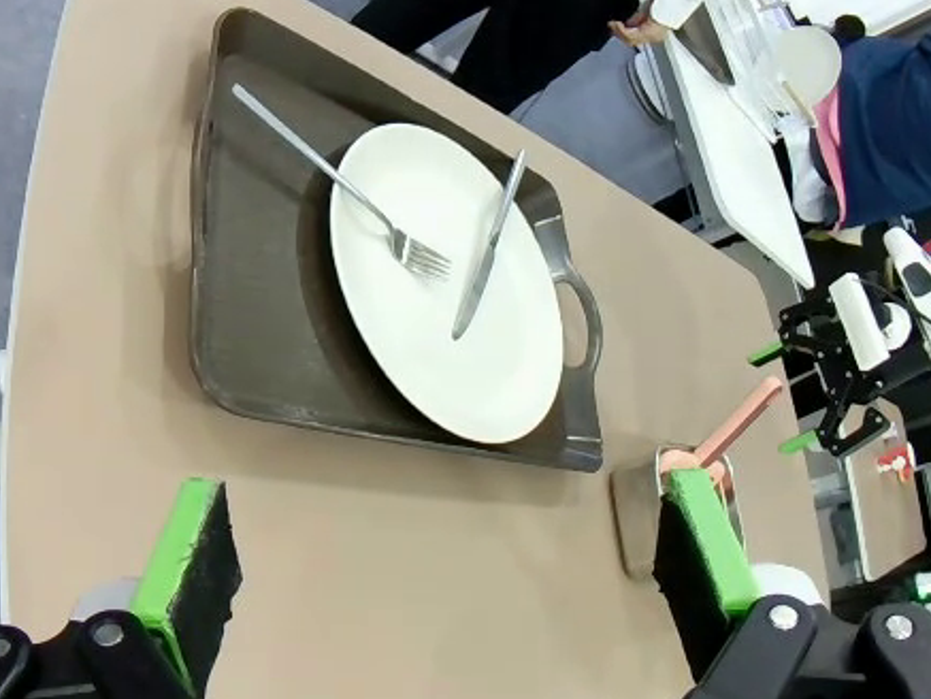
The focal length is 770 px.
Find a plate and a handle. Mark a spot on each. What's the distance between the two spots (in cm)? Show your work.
Plate: at (486, 384), depth ~ 56.8 cm
Handle: at (269, 118), depth ~ 48.5 cm
Gap across the image ~ 23.2 cm
Depth gap = 56.8 - 48.5 = 8.3 cm
Straight-line distance = sqrt(gap across the image**2 + depth gap**2) = sqrt(23.2**2 + 8.3**2) = 24.6 cm
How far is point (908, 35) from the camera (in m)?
4.073
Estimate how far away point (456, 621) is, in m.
0.480
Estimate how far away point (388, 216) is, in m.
0.560
